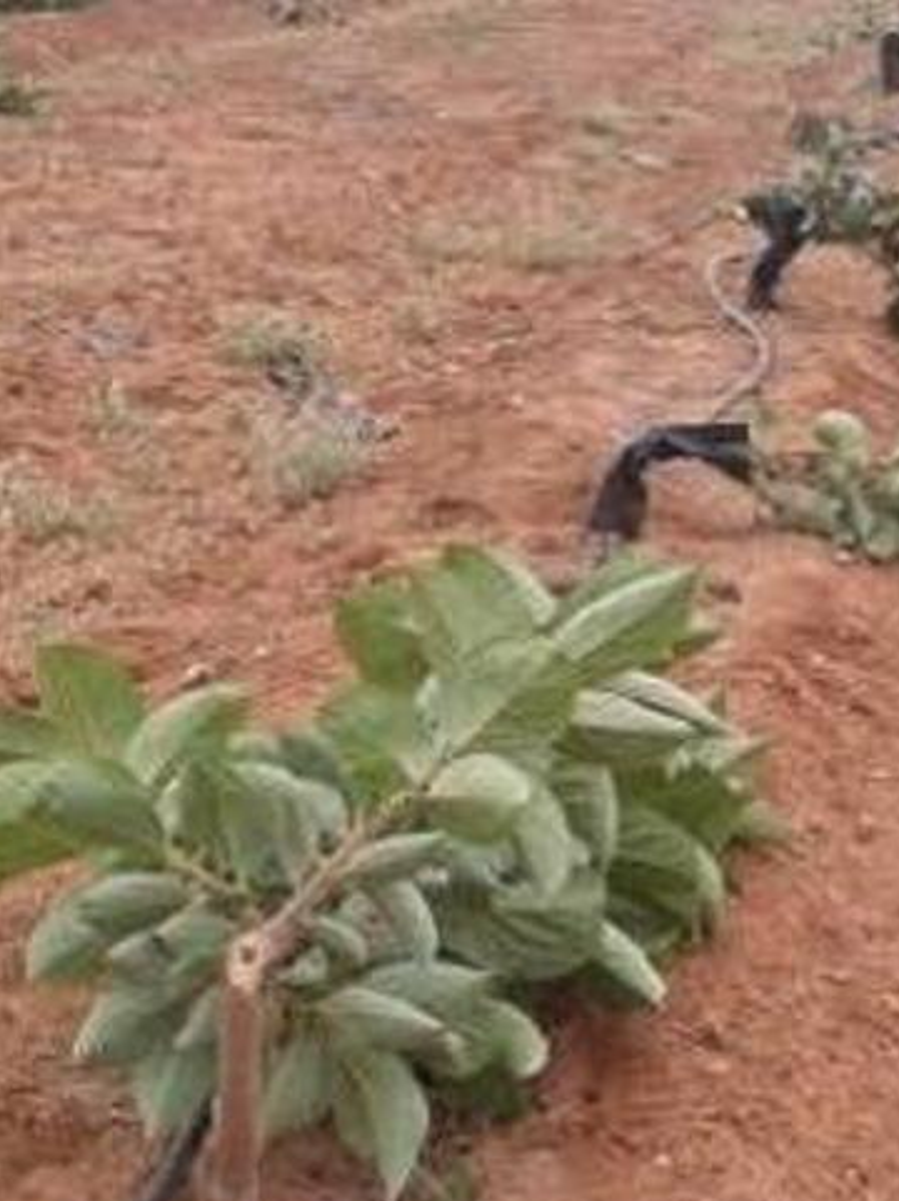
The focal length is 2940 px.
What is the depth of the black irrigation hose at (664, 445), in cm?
574.2
